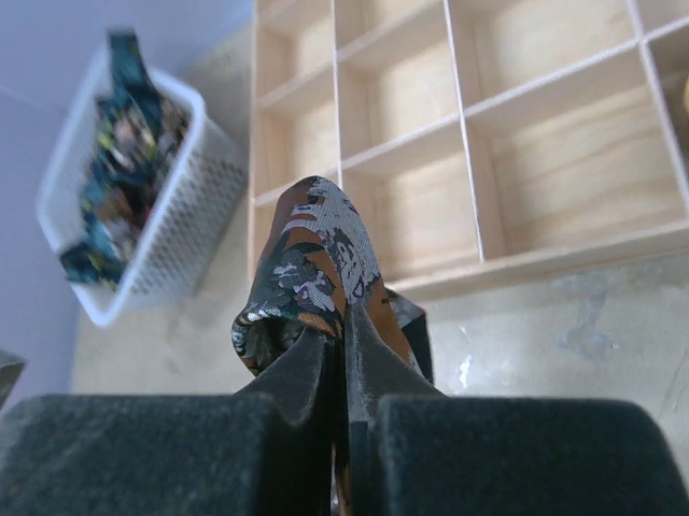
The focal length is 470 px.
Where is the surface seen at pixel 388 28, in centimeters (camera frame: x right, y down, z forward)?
(3.6, -19.1, 39.1)

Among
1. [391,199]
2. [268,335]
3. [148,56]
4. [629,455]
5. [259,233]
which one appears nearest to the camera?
[629,455]

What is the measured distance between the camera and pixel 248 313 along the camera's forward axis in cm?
12.0

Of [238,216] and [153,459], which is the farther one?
[238,216]

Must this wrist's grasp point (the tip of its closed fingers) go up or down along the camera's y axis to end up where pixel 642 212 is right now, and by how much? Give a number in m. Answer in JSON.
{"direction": "up", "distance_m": 0.045}

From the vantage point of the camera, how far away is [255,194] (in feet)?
1.495

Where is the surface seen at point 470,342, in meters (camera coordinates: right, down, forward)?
(0.092, 0.061, 0.337)

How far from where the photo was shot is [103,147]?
1.985 feet

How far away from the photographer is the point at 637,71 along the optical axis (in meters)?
0.282

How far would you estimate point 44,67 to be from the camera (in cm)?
74.6

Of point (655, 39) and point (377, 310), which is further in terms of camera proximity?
point (655, 39)

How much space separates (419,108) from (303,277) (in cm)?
32.2

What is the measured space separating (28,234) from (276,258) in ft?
2.620

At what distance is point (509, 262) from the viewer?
27.9 centimetres

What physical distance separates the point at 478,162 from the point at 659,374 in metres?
0.170

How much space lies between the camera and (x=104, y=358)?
2.228 feet

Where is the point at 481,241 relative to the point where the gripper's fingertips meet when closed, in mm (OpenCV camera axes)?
(88, -28, 145)

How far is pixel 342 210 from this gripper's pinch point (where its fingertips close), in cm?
3.6

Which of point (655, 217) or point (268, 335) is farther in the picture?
point (655, 217)

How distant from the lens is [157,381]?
1.903ft

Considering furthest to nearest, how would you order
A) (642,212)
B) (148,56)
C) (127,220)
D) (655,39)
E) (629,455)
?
1. (148,56)
2. (127,220)
3. (642,212)
4. (655,39)
5. (629,455)

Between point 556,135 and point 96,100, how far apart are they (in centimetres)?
61.2

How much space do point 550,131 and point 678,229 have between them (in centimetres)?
12.5

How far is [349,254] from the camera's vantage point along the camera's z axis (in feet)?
0.479

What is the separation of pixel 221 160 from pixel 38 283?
18.58 inches

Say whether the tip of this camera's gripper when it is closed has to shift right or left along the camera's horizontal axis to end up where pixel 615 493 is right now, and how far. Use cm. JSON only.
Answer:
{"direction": "right", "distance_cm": 1.9}

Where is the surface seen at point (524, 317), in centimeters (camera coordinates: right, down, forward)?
(12.3, 4.1, 31.7)
